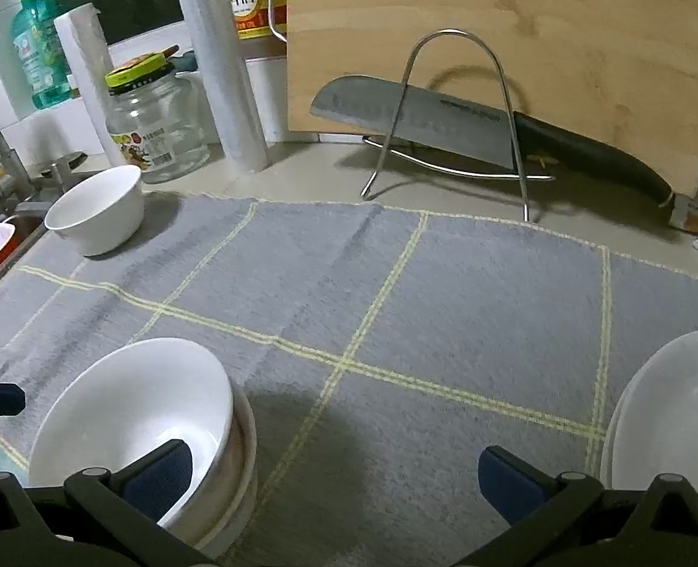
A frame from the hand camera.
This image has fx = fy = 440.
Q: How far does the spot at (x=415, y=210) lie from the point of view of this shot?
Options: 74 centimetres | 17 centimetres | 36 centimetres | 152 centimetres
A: 36 centimetres
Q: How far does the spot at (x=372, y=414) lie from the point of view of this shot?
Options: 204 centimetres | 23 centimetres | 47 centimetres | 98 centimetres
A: 23 centimetres
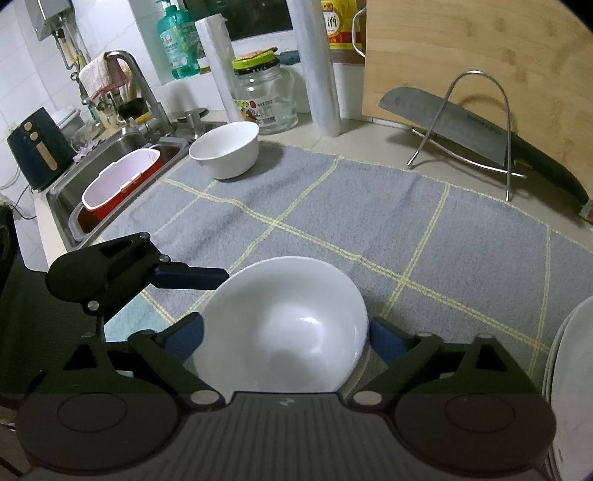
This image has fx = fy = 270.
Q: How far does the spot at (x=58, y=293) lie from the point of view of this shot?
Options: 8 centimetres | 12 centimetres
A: 12 centimetres
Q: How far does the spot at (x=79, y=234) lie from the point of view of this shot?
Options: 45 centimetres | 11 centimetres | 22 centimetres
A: 45 centimetres
